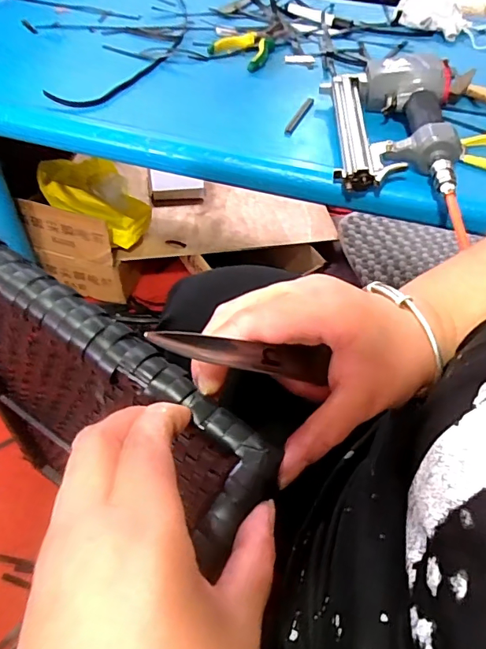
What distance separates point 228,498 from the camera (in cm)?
20.3

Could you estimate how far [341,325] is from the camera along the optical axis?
218 mm

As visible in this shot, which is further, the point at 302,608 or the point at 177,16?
the point at 177,16

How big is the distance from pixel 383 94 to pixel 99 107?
1.252 feet

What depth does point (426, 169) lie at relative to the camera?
548 mm

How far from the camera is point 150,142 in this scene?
584 millimetres

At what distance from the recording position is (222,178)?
1.904 ft

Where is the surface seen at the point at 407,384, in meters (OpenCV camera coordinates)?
(0.083, 0.030, 0.233)

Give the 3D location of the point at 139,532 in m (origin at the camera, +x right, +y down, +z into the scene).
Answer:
(-0.031, 0.061, 0.137)

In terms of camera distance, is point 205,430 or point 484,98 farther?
point 484,98

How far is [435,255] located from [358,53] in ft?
1.435

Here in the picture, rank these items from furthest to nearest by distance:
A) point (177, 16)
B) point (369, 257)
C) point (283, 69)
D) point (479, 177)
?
point (369, 257) → point (177, 16) → point (283, 69) → point (479, 177)

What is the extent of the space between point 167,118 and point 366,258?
0.549m

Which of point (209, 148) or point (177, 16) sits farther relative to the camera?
point (177, 16)

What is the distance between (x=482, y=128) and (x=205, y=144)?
0.391 metres

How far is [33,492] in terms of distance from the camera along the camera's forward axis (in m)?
0.802

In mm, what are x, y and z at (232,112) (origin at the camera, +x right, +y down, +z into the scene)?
(-14, -293, 644)

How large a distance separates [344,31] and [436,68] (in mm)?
283

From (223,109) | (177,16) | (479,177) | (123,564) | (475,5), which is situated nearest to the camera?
(123,564)

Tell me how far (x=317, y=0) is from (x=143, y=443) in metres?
1.015

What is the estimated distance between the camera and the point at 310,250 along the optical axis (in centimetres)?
103.9

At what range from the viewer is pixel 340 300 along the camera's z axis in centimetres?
22.2

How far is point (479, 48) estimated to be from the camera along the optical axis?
818mm
